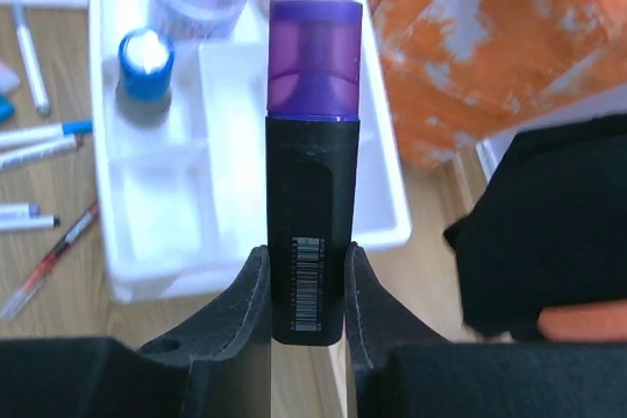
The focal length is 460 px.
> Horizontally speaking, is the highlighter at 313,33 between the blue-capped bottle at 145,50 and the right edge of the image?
yes
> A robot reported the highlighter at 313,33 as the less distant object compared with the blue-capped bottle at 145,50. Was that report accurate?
yes
